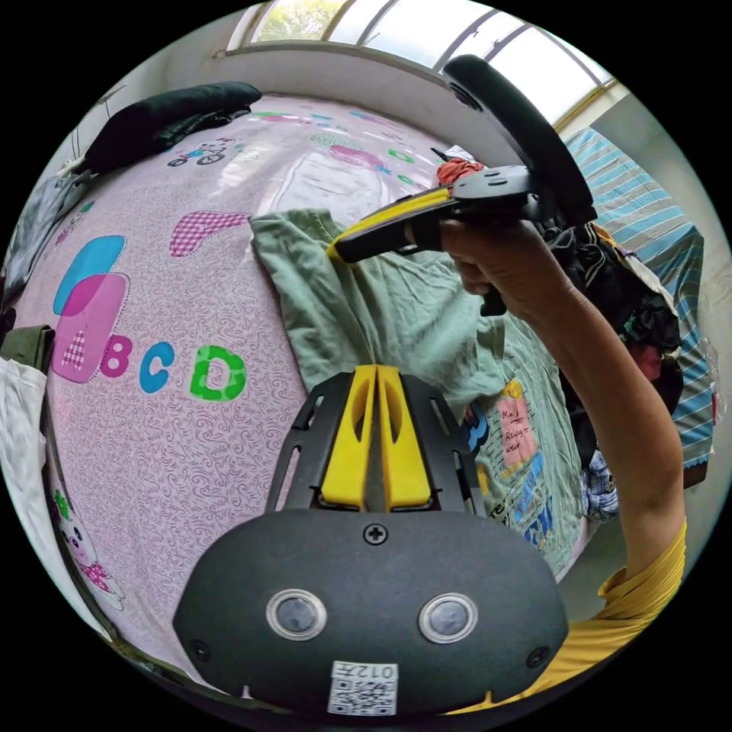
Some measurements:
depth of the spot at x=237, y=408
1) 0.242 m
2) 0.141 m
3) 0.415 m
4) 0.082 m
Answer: 2
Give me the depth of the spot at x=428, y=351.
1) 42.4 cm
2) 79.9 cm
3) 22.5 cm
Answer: 3
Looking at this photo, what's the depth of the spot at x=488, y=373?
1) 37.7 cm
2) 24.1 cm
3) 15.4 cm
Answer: 2
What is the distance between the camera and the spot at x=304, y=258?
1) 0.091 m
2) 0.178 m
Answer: 2
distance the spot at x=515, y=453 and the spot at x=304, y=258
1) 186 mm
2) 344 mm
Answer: 2
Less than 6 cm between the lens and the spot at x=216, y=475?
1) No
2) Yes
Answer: 1
